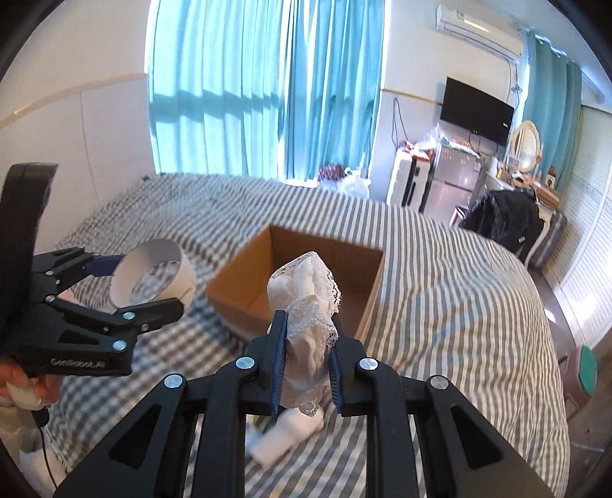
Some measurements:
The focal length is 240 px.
**Now determine: the white bottle at pixel (x=287, y=433) or the open cardboard box at pixel (x=358, y=276), which is farther from the camera?**
The open cardboard box.

**Depth reading at the checked duvet at pixel (x=459, y=306)?**
37.8 cm.

**Quick one: depth of the spot at (x=397, y=159)?**
178.4 cm.

**Looking at this photo, what's the depth of the spot at (x=197, y=330)?**
33.4 cm.

**Checking: how far is the spot at (x=371, y=187) from my camera right now?**
223.9 cm.

**Measure how far the checked duvet at pixel (x=459, y=306) and the open cardboard box at pixel (x=358, y=276) are from each other.**
21.2 cm.

